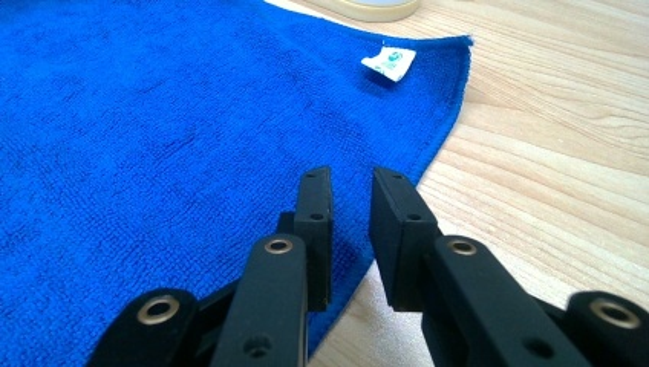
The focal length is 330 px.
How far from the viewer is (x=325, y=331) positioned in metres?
0.114

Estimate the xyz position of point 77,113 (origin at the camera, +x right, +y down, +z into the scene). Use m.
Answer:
(-0.121, -0.034, 0.162)

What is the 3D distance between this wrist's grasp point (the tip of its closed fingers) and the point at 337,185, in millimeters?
23

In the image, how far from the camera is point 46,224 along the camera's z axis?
0.129 meters

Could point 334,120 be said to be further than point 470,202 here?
Yes

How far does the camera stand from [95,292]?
0.357ft

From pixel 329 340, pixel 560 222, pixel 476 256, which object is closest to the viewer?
pixel 476 256

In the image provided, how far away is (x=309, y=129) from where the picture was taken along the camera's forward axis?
160mm

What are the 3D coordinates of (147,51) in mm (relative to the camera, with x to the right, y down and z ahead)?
(-101, -76, 190)

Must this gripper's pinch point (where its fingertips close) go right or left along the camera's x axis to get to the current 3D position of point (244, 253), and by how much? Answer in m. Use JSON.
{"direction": "left", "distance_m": 0.035}

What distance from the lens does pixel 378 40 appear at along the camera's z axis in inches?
7.58

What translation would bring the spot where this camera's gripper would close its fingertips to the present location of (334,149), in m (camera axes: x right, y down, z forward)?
(-0.004, -0.022, 0.040)

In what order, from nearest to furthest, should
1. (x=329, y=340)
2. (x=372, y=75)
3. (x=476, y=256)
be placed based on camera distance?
(x=476, y=256) < (x=329, y=340) < (x=372, y=75)

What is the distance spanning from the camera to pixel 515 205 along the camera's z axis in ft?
0.458

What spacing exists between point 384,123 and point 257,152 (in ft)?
0.206

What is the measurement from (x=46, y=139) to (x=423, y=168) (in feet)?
0.565

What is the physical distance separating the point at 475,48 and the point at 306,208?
0.178m

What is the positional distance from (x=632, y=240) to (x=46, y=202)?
9.32 inches

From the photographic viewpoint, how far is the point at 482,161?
0.152 metres

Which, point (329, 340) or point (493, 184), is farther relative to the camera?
point (493, 184)

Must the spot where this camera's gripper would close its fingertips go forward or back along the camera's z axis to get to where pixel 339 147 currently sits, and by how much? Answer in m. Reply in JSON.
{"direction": "forward", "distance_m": 0.040}

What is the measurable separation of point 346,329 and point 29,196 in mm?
138

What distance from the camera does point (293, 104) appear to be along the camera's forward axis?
169 millimetres

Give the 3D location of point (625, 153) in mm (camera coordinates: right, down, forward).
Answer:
(143, -14, 157)

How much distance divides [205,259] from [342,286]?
4.9cm

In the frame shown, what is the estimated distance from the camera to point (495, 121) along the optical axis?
0.548ft
